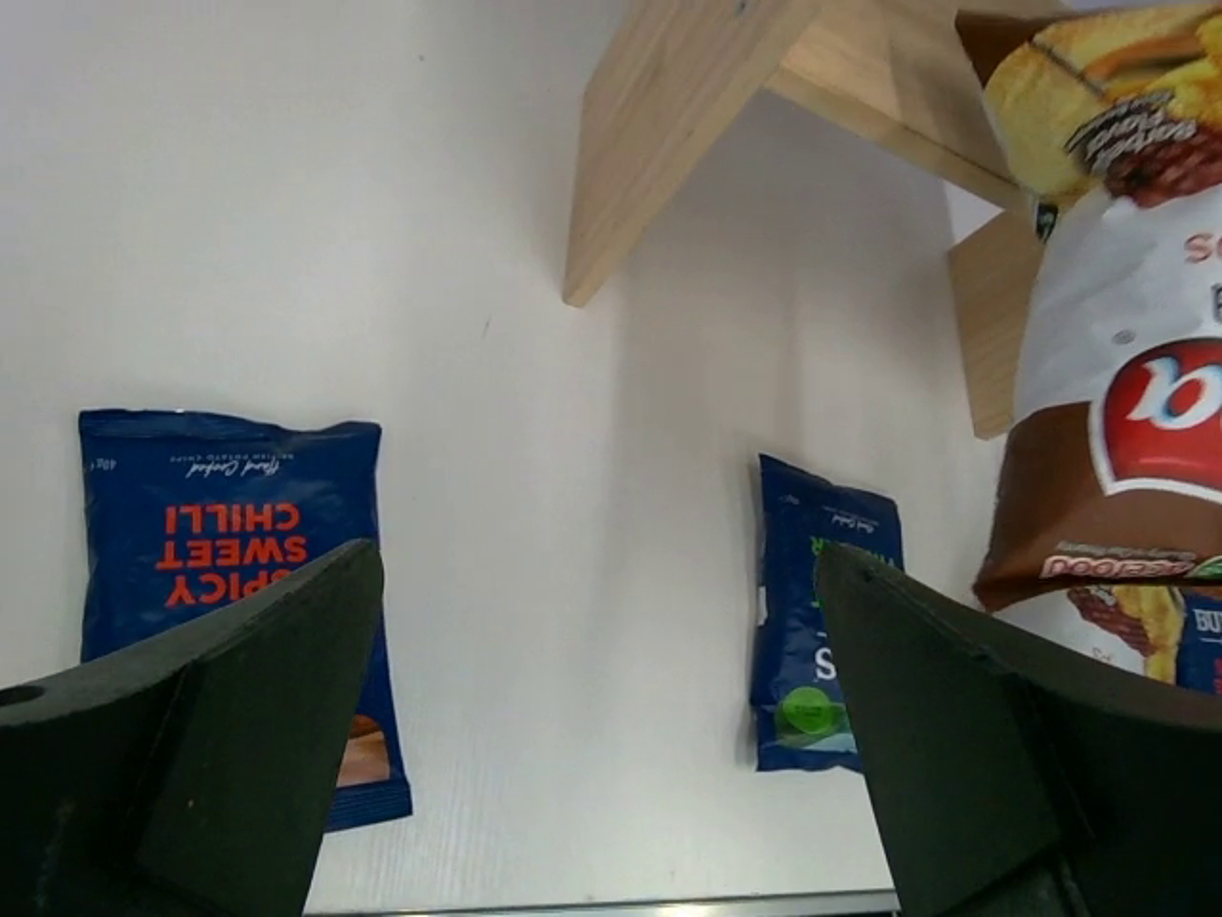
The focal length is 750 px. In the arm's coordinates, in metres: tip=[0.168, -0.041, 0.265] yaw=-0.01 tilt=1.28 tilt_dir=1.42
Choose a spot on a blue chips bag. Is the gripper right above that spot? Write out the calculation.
Blue chips bag: pixel (205, 505)
Where the gripper would land: (388, 681)
Error right in the image ≈ -0.094 m
Error up in the image ≈ 0.071 m
Image right, in the arm's axes = (cos(yaw), sin(yaw)) = (cos(-0.01), sin(-0.01)) = (1.000, -0.010)
Image up, in the arm's axes = (-sin(yaw), cos(yaw)) = (0.010, 1.000)
Move = error right × image right + error up × image up = -0.094 × (1.000, -0.010) + 0.071 × (0.010, 1.000) = (-0.093, 0.072) m
Target = tip + move = (0.168, -0.041) + (-0.093, 0.072) = (0.075, 0.031) m
Distance to move = √((-0.093)² + 0.072²) = 0.118 m
Lined up (within 0.02 m)? 0.118 ≥ 0.02, so no
